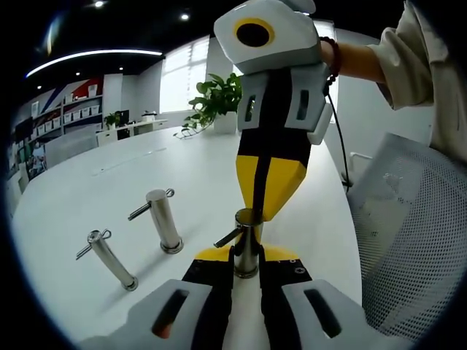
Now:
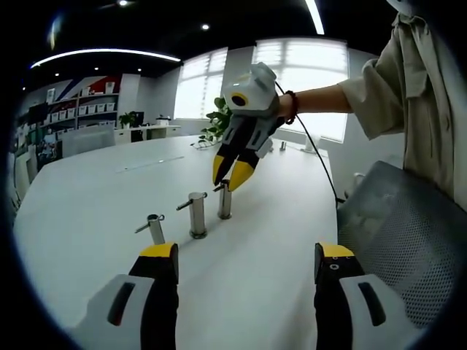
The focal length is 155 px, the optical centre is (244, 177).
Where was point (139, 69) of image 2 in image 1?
[121, 68]
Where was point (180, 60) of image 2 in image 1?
[162, 54]
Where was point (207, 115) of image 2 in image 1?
[190, 103]
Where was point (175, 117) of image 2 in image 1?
[161, 112]
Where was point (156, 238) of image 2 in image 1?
[107, 263]
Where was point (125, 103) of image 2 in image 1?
[110, 104]
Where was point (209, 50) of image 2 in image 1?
[190, 40]
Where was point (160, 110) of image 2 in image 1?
[145, 106]
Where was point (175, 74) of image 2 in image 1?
[157, 69]
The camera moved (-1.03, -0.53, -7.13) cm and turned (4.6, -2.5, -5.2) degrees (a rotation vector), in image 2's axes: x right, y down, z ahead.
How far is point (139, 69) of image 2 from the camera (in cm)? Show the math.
Same point in image 1: (121, 68)
Lens distortion: too large to triangulate
Estimated depth ≈ 324.1 cm
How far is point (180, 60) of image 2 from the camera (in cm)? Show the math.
Same point in image 1: (162, 54)
Lens distortion: too large to triangulate
Estimated depth ≈ 308.6 cm
